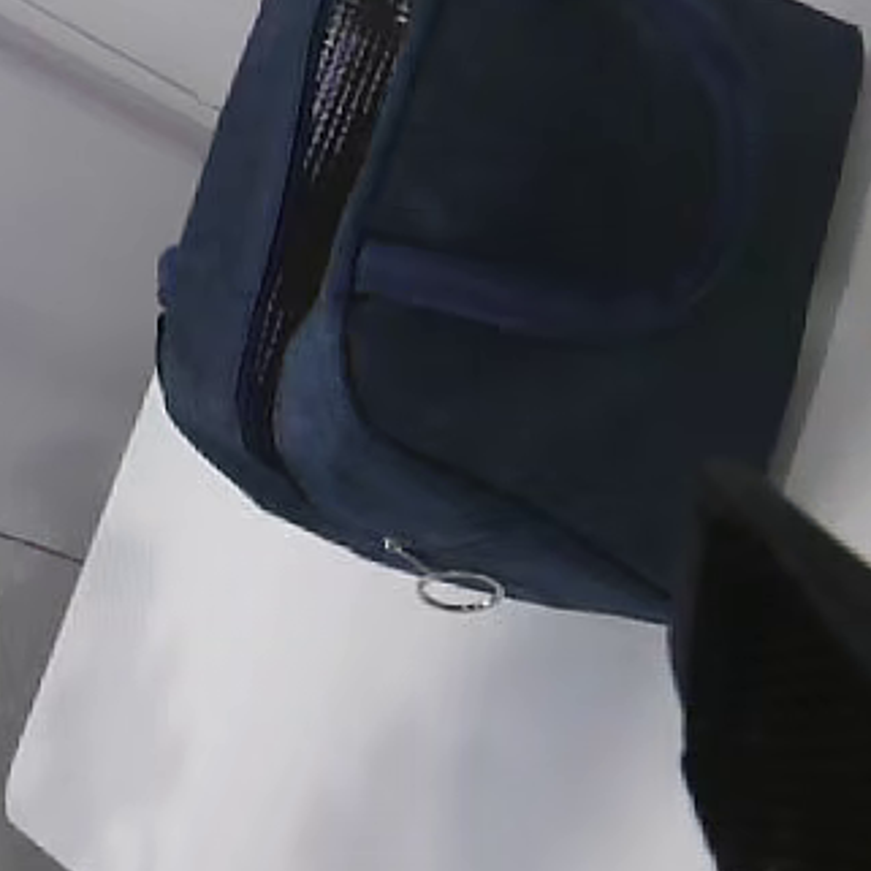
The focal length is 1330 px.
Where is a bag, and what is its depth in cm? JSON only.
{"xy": [487, 275], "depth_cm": 37.2}
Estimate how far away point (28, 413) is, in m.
1.304
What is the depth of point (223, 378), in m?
0.432
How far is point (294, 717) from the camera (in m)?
0.636
